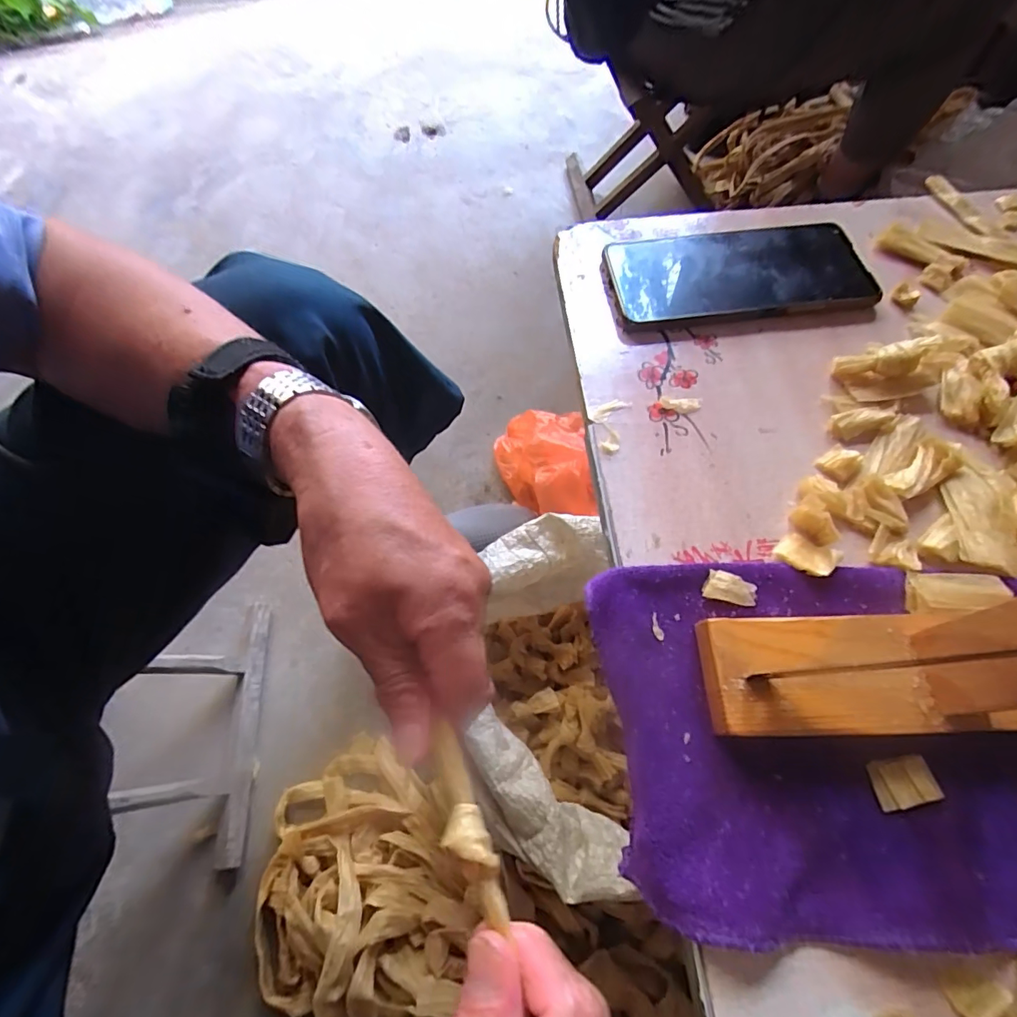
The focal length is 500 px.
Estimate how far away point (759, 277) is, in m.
0.324
